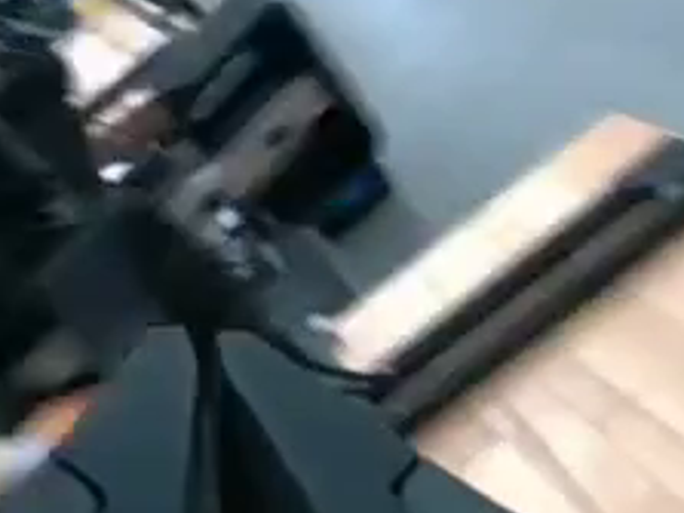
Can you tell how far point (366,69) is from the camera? 352.9 cm.
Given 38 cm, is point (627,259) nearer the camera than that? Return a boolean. False
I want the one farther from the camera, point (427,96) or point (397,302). Point (427,96).
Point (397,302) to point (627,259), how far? 20.1 cm.
